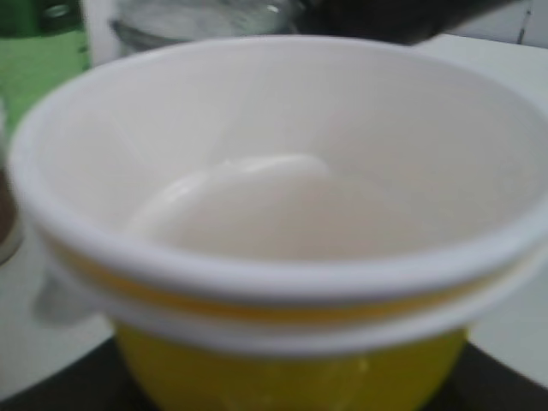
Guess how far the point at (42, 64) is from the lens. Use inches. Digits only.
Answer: 9.3
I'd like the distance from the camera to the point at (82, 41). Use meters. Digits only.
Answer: 0.251
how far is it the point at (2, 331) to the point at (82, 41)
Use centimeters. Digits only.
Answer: 16.5
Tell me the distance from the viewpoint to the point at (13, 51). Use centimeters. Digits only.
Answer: 22.8
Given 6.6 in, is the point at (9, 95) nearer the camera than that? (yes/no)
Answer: no
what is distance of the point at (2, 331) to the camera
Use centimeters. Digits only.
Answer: 17.8
